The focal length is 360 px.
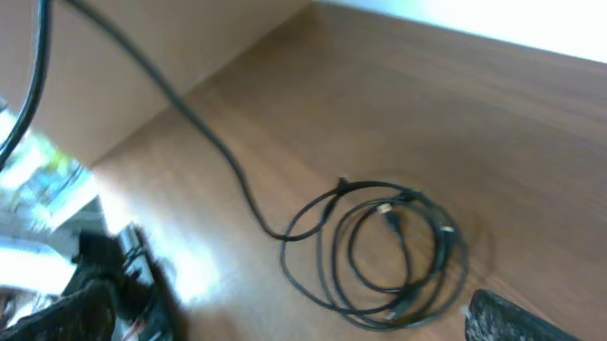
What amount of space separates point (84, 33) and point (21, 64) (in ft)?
0.486

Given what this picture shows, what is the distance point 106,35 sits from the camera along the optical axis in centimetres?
81.3

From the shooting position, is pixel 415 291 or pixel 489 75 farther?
pixel 489 75

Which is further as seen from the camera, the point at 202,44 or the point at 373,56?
the point at 202,44

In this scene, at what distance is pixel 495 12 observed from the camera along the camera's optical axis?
655 mm

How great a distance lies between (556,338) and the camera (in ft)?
0.223

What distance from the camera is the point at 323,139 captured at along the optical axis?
2.227 ft

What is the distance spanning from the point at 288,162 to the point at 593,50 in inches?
20.21

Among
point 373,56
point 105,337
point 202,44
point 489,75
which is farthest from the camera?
point 202,44

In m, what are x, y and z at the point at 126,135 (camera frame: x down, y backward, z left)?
(-0.096, -0.975, 0.484)

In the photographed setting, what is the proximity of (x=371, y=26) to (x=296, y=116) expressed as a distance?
322mm

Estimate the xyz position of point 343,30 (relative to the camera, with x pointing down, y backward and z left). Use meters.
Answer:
(-0.353, -0.918, -0.099)

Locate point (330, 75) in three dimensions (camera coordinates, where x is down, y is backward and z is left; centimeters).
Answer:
(-21.2, -80.8, -6.0)

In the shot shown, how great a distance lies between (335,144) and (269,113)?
0.209 m

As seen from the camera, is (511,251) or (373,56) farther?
(373,56)

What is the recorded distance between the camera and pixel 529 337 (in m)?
0.072

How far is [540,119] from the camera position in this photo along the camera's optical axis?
535 mm

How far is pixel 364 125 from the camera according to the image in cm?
66.3

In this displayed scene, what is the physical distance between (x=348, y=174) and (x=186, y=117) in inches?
20.01

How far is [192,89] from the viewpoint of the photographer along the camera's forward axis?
1015mm

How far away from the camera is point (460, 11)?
715 mm

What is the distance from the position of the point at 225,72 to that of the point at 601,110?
82.4 cm

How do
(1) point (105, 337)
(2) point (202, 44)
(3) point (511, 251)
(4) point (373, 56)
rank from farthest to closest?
(2) point (202, 44) → (4) point (373, 56) → (3) point (511, 251) → (1) point (105, 337)
